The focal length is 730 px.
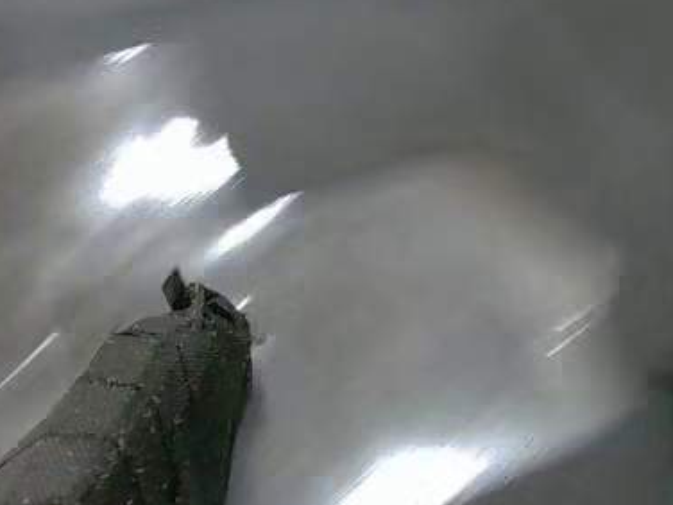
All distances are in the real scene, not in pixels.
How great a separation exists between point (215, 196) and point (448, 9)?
84 mm

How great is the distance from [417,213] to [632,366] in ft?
0.156

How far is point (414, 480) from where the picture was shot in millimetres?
103

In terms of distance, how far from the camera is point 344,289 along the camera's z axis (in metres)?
0.125

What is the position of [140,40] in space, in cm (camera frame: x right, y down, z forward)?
(-4.6, -5.0, 17.9)

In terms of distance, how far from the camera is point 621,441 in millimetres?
104

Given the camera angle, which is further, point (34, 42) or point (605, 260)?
point (34, 42)

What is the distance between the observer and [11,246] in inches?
5.42

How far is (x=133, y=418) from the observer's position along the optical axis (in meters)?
0.072

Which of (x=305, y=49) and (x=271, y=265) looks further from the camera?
(x=305, y=49)

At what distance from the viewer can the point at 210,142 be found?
0.154 meters

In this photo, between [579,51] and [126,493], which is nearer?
[126,493]

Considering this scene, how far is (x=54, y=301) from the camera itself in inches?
5.05

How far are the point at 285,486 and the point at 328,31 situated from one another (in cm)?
11.6

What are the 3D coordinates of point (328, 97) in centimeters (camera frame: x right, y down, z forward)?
(-0.1, -3.4, 16.4)

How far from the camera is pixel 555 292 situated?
122 mm

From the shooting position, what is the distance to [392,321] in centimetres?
12.0

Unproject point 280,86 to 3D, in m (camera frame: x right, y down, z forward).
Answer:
(-0.012, -0.037, 0.167)

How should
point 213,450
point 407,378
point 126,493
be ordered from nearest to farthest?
point 126,493
point 213,450
point 407,378

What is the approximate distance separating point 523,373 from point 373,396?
0.024m

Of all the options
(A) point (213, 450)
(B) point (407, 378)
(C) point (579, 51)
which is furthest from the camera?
(C) point (579, 51)

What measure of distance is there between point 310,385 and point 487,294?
0.110 ft

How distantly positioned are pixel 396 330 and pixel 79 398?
0.056 meters
